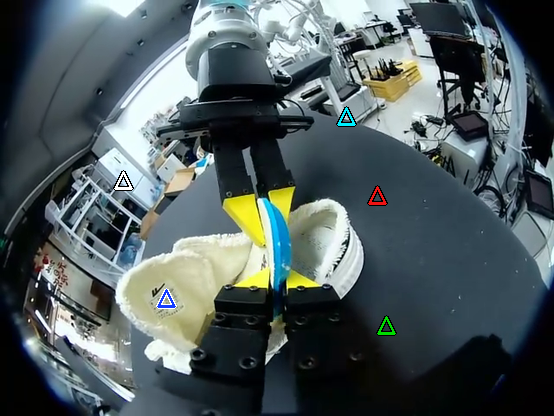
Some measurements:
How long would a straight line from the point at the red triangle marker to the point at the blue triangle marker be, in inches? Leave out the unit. 8.3
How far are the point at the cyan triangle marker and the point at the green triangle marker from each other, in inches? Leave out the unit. 60.3
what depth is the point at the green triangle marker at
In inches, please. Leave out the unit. 3.8
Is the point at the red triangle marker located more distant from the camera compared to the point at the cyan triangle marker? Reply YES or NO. NO
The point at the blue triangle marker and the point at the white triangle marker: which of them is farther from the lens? point at the white triangle marker
